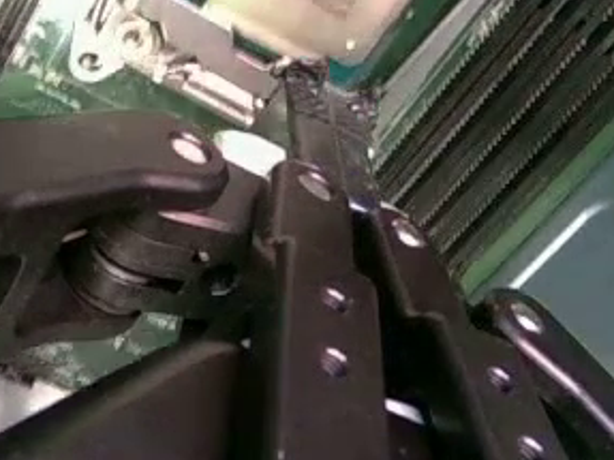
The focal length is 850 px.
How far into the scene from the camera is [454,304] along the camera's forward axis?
0.115m

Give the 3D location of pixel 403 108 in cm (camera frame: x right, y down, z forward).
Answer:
(2.2, -2.8, 19.7)

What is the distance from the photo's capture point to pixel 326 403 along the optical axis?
0.253 feet

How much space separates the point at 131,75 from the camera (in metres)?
0.186

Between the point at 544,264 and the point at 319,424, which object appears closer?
the point at 319,424

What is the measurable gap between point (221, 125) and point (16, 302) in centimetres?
10.5

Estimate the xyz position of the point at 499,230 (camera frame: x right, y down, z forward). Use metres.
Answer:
(0.048, 0.000, 0.221)

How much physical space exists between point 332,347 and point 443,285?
37 millimetres

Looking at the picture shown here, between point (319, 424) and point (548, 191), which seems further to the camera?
point (548, 191)

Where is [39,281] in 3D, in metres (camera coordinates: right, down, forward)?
(-0.033, 0.006, 0.103)

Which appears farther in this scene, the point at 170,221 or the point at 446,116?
the point at 446,116

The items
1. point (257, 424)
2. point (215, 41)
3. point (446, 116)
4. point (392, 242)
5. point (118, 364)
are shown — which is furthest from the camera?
point (118, 364)

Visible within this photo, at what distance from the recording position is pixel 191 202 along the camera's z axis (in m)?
0.112

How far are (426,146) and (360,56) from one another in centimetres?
3.1

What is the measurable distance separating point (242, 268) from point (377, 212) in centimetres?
3.3

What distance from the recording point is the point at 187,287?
116 millimetres

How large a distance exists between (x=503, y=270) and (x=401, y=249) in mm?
109

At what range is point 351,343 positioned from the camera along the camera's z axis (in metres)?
0.089

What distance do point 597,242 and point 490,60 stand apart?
0.168 ft

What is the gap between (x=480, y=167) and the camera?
20.9 cm

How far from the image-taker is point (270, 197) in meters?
0.116

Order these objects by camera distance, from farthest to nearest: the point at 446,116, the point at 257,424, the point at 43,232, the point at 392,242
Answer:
the point at 446,116 → the point at 392,242 → the point at 43,232 → the point at 257,424

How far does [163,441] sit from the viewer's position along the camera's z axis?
73mm
